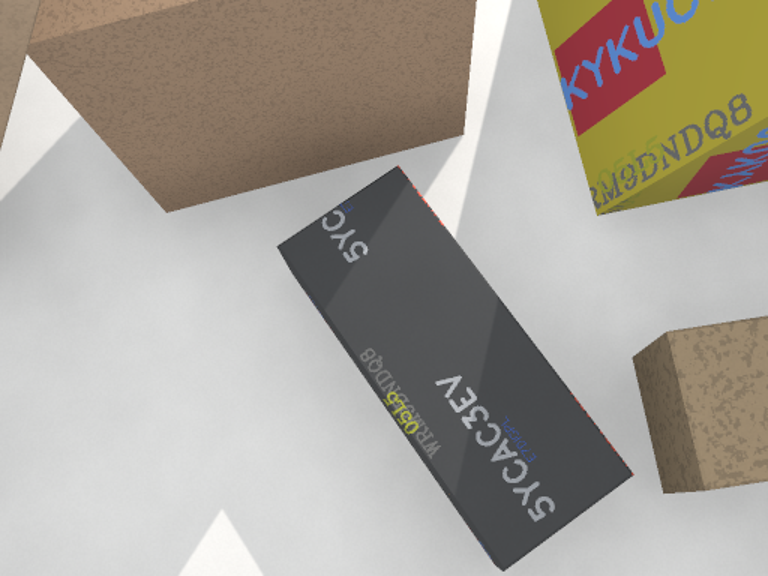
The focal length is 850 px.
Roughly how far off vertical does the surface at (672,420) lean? 0°
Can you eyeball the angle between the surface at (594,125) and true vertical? 31°
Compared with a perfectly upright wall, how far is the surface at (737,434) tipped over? 90°
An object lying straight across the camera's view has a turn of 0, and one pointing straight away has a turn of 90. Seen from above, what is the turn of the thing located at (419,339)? 55°
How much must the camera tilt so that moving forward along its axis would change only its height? 15°
